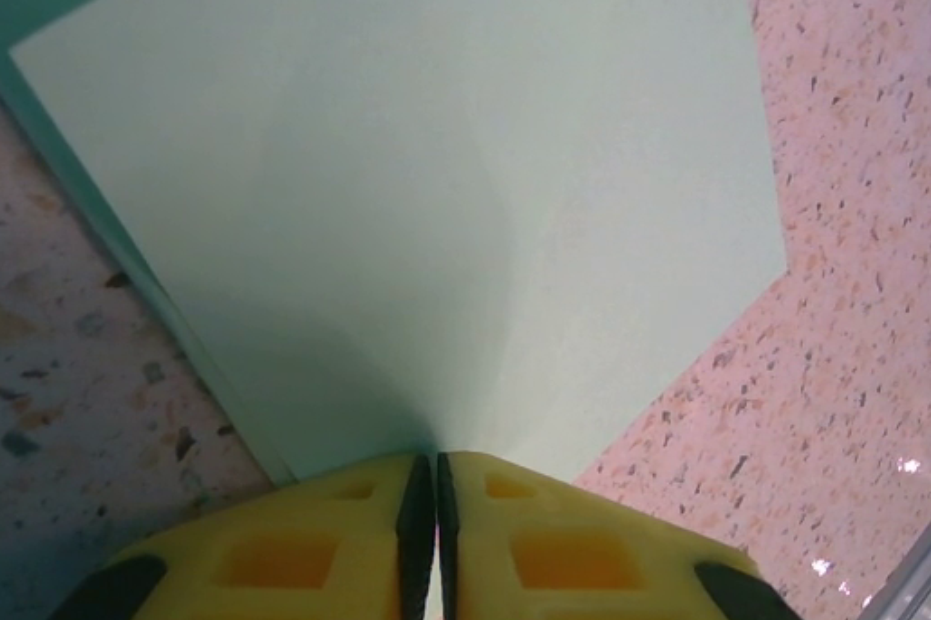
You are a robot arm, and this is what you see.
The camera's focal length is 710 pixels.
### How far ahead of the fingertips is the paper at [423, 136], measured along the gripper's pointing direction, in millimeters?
9 mm or so.

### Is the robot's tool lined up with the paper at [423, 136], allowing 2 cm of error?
No.

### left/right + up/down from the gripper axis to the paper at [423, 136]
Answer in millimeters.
Shift 1 mm to the left and 45 mm up.

